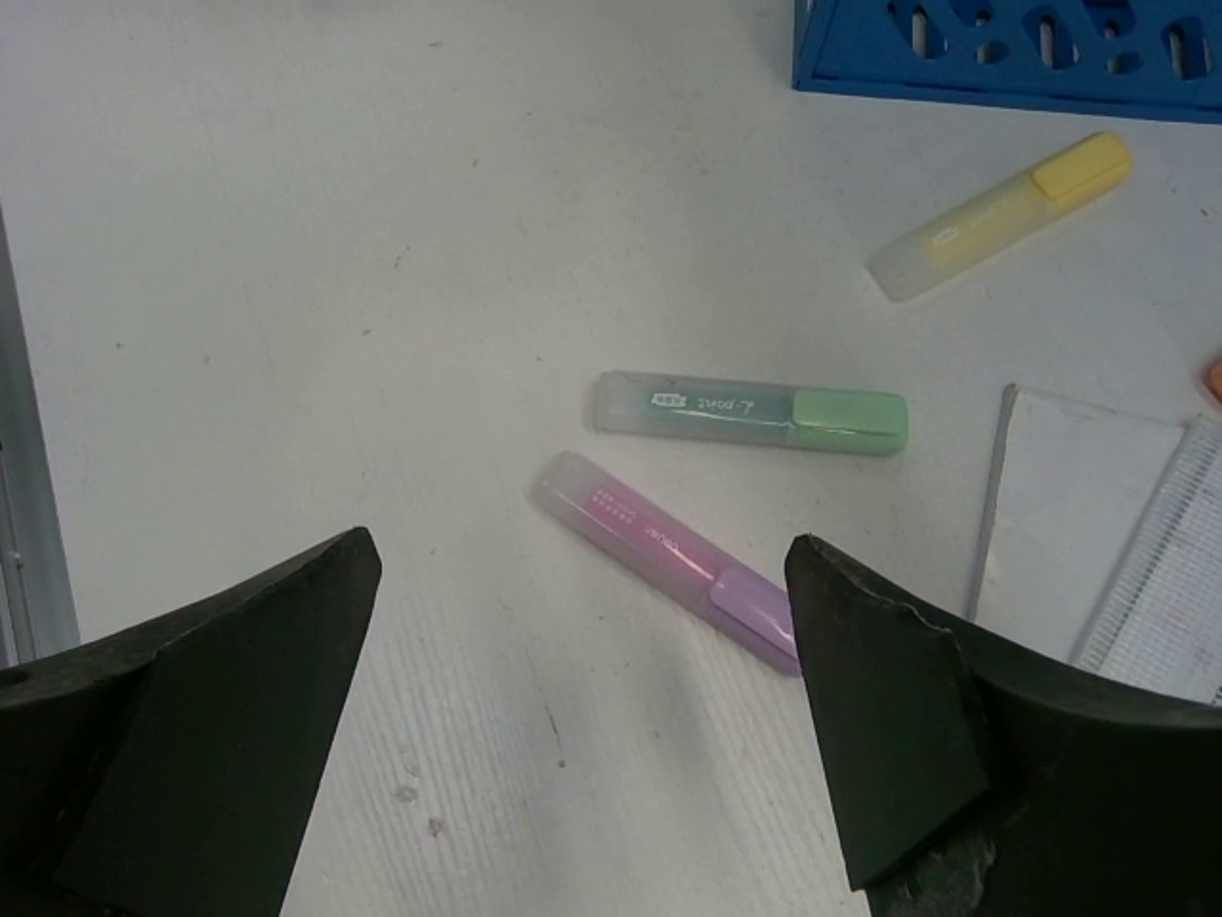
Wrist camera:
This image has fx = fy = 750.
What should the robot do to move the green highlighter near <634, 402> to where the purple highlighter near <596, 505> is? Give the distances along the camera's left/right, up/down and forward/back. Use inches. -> 0.6 inches left, 1.5 inches down and 0.4 inches back
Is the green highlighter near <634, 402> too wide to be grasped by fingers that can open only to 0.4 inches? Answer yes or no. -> Yes
